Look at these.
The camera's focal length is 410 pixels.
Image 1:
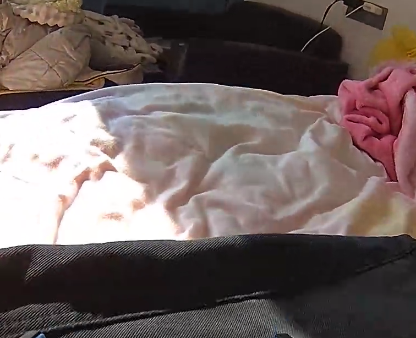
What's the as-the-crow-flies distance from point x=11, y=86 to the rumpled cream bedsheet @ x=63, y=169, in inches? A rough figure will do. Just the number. 27
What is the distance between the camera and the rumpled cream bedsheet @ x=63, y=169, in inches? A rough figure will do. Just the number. 14
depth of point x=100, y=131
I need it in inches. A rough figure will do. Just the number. 16
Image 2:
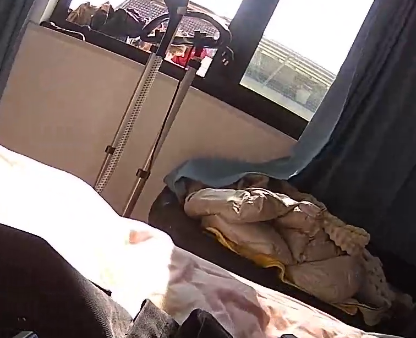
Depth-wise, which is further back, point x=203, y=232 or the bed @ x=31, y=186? point x=203, y=232
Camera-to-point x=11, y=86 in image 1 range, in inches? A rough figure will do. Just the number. 36
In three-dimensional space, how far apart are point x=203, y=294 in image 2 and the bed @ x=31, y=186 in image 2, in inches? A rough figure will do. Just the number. 9
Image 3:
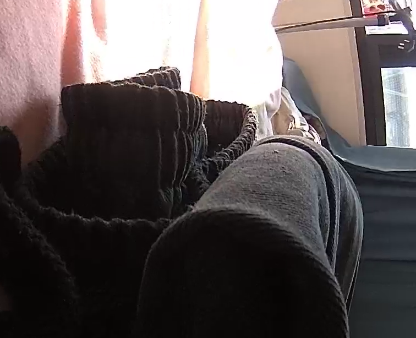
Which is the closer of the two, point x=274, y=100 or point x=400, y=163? point x=274, y=100
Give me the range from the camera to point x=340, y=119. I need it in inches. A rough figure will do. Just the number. 67
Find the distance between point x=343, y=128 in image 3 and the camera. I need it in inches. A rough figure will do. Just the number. 67
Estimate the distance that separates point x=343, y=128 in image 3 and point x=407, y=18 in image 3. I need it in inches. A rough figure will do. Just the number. 26
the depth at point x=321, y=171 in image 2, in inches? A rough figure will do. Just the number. 66
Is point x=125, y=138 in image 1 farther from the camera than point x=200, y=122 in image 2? No.
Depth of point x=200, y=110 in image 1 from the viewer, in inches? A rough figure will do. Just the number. 21
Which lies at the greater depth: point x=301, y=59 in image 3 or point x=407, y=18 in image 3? point x=301, y=59 in image 3
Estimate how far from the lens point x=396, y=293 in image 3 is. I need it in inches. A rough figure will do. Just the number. 72
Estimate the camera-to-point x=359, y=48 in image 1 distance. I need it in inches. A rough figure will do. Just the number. 53
